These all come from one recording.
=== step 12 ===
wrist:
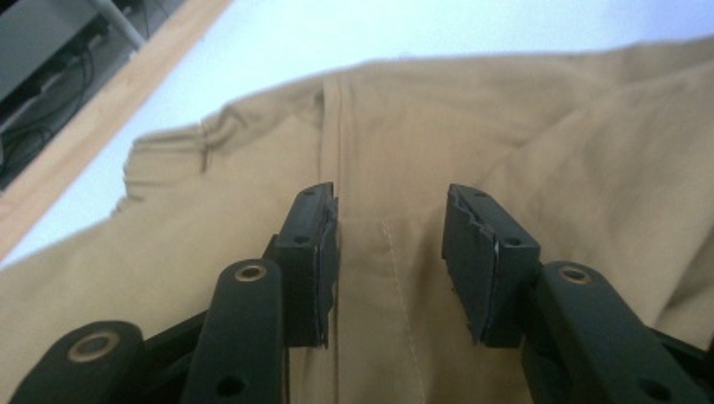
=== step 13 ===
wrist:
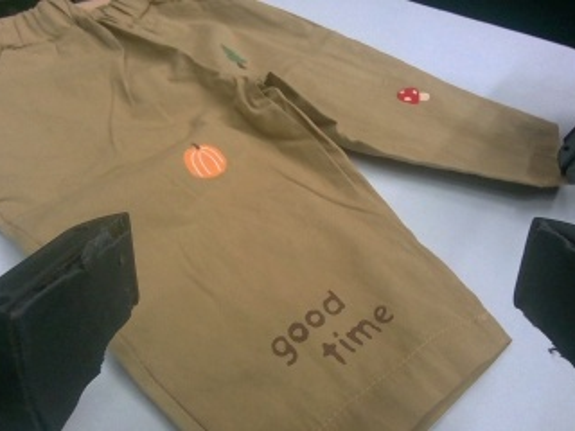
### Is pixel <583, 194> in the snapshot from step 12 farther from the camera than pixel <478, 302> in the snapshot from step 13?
No.

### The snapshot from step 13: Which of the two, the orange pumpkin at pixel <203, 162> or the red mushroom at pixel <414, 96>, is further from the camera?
The red mushroom.

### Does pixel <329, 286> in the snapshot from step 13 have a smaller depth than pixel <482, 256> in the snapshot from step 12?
No.

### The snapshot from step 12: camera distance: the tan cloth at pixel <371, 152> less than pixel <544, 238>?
No.

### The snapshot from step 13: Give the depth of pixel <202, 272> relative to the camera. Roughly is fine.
18 cm.

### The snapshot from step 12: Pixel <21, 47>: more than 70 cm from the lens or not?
Yes.

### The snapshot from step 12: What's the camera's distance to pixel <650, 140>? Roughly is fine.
10 cm.

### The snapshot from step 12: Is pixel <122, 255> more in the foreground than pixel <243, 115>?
Yes.

